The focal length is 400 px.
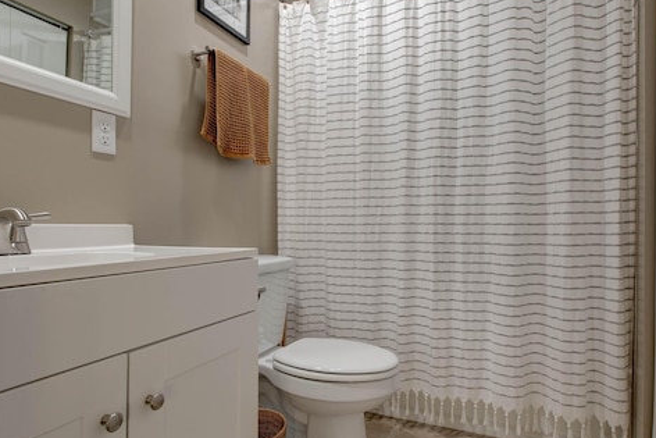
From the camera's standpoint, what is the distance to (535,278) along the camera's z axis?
5.07ft

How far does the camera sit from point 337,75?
192cm

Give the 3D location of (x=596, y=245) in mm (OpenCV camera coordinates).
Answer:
(1017, 101, 1429)

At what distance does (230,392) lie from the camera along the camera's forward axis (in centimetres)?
90

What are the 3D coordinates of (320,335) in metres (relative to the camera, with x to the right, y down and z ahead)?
(-0.03, 0.57, 1.93)

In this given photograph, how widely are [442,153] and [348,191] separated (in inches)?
18.3

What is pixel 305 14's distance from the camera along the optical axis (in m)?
2.02

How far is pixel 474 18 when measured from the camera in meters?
1.65

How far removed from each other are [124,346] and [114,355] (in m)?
0.02

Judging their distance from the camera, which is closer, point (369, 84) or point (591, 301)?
point (591, 301)

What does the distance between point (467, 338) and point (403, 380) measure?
356mm

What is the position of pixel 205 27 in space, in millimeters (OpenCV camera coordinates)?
(-469, -740, 1592)

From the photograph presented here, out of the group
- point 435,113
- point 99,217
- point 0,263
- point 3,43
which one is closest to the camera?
point 0,263

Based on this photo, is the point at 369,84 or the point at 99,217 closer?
the point at 99,217

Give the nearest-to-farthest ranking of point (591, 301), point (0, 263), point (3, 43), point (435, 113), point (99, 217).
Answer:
point (0, 263)
point (3, 43)
point (99, 217)
point (591, 301)
point (435, 113)

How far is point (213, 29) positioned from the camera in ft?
5.37

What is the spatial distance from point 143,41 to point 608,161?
1667 millimetres

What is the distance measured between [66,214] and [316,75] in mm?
1306

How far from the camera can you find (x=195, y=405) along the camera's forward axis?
801 millimetres

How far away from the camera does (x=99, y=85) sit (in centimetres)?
119

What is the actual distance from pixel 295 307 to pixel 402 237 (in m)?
0.66

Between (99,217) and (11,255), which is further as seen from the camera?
(99,217)

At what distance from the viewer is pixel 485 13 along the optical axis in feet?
5.40
